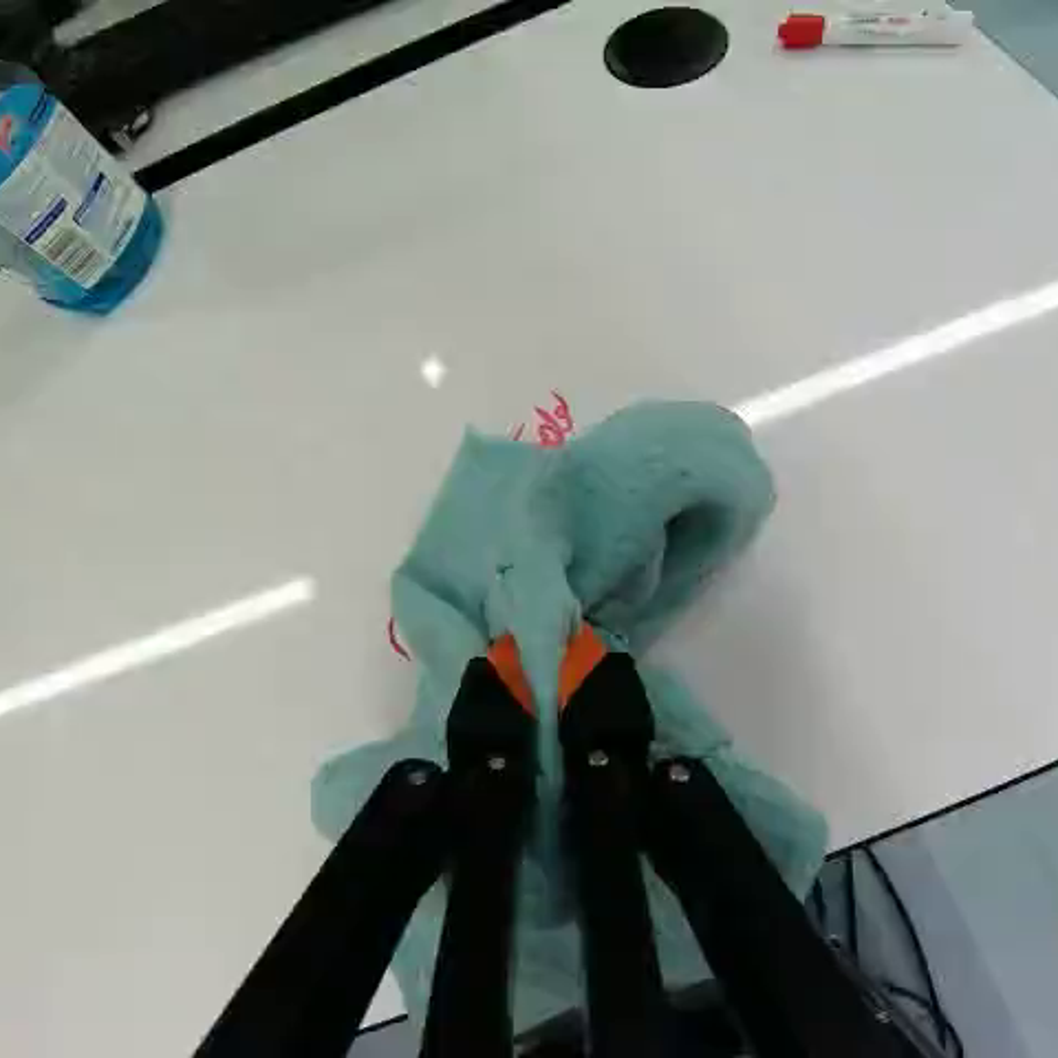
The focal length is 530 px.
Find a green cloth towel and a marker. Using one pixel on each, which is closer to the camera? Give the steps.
Green cloth towel: at (607, 527), depth: about 18.0 cm
Marker: at (946, 27), depth: about 33.9 cm
Comparison: 18.0 < 33.9
Closer to the camera: green cloth towel
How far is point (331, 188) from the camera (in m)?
0.397
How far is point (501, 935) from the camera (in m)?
0.091
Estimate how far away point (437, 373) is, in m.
0.331
